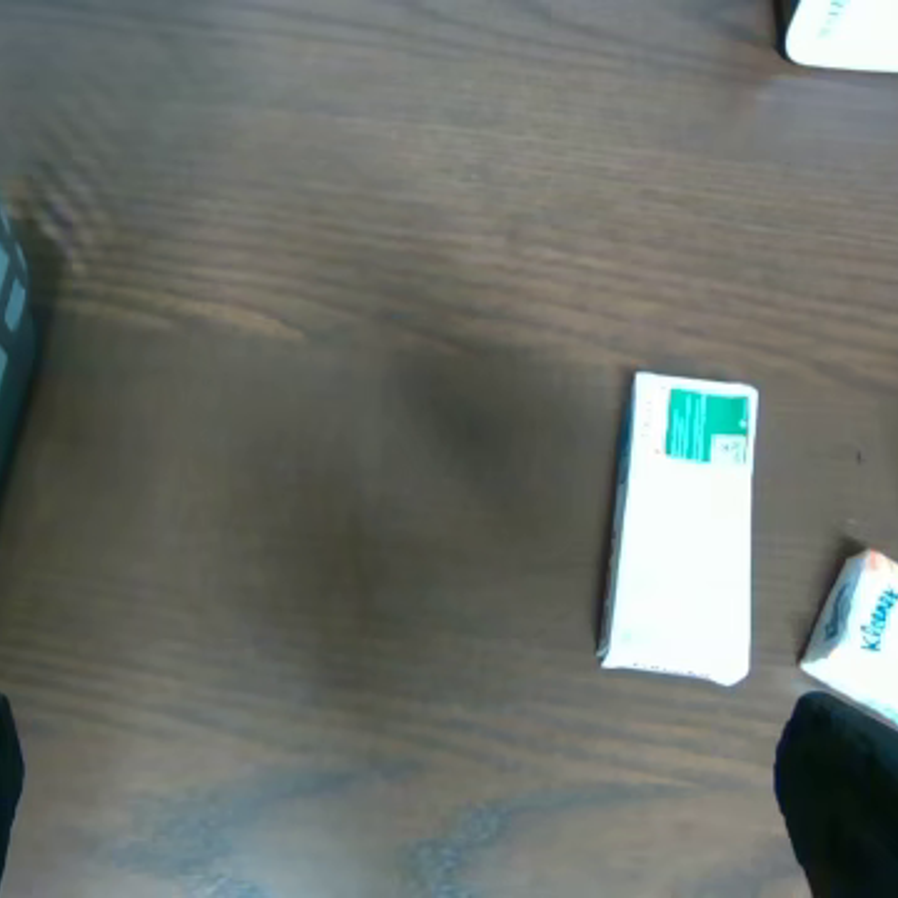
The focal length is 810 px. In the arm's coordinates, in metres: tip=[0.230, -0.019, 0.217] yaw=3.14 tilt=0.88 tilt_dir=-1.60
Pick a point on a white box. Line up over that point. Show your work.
White box: at (677, 614)
Where the gripper would land: (371, 792)
Gap right in the image ≈ 0.113 m
Gap up in the image ≈ 0.062 m
Image right, in the arm's axes = (cos(yaw), sin(yaw)) = (cos(3.14), sin(3.14)) = (-1.000, 0.002)
Image up, in the arm's axes = (-sin(yaw), cos(yaw)) = (-0.002, -1.000)
Move = gap right × image right + gap up × image up = 0.113 × (-1.000, 0.002) + 0.062 × (-0.002, -1.000) = (-0.113, -0.062) m
Goal = tip + move = (0.230, -0.019) + (-0.113, -0.062) = (0.117, -0.081) m
Length of the move = √((-0.113)² + (-0.062)²) = 0.129 m
Already lined up (within 0.02 m)? 0.129 ≥ 0.02, so no
